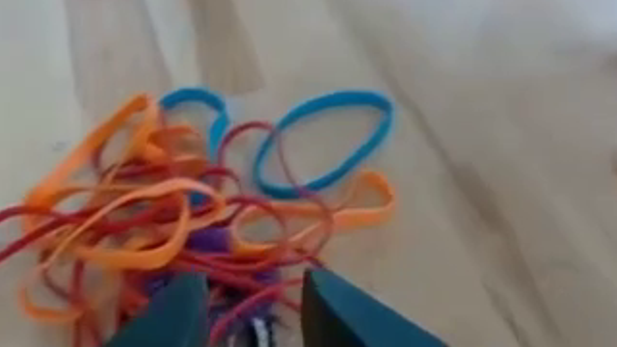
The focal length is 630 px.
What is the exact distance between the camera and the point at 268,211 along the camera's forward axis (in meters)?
0.240

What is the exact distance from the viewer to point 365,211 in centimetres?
25.0

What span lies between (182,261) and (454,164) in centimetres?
13.0

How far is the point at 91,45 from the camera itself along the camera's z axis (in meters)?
0.299

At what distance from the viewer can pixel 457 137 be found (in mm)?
286

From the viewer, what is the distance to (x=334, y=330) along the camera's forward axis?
0.287 feet

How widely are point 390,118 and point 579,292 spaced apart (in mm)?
101

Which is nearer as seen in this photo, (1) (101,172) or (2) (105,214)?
(2) (105,214)

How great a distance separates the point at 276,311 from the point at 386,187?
7.1 centimetres

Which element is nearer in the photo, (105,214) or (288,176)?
(105,214)

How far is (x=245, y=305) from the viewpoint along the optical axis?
0.195 metres

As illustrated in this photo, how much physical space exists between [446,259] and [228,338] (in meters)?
0.093

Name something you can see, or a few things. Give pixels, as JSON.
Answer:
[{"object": "small grey ring", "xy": [245, 346]}]

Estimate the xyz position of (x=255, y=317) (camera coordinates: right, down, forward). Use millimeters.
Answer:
(-17, 46, 201)

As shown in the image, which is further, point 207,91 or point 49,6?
point 49,6

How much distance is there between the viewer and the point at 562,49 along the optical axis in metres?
0.331

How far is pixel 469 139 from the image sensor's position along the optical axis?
0.286 m

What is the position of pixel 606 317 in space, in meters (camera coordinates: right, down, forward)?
(0.104, 0.051, 0.239)
